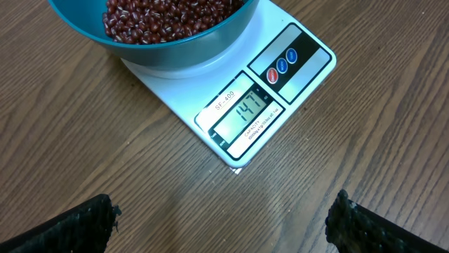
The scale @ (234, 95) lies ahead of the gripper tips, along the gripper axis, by 0.13 m.
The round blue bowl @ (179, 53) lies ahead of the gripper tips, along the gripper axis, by 0.09 m.
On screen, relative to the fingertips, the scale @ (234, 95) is higher.
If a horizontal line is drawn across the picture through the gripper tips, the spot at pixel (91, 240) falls below it.
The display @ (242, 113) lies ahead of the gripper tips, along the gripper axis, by 0.13 m.
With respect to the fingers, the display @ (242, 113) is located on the right.
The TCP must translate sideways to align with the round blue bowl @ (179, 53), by 0.03 m left.
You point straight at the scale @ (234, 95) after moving 0.01 m right and 0.00 m up.
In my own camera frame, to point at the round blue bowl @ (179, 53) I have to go up.
